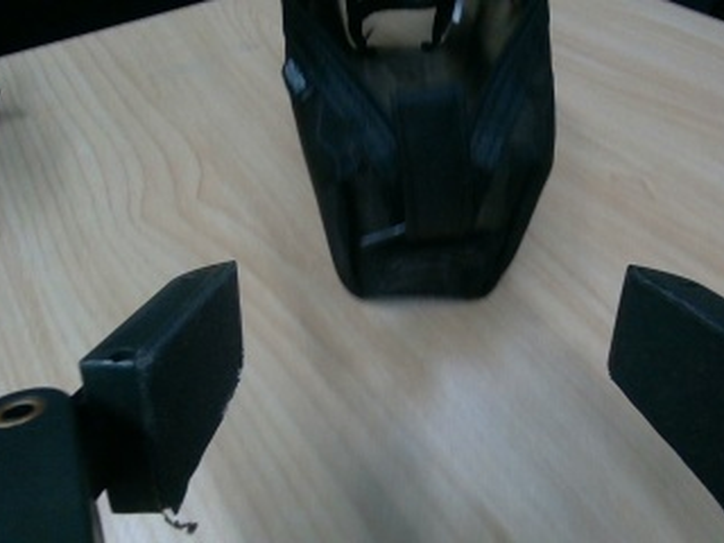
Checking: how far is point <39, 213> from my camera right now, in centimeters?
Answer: The camera is 22.0 cm from point <39, 213>.
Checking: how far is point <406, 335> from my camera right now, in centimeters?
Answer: The camera is 17.3 cm from point <406, 335>.
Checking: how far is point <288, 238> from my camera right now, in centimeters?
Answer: The camera is 20.5 cm from point <288, 238>.
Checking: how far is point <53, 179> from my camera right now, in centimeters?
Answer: The camera is 23.5 cm from point <53, 179>.
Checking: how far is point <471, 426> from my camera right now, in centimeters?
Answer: The camera is 15.1 cm from point <471, 426>.
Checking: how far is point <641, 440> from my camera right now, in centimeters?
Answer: The camera is 14.7 cm from point <641, 440>.
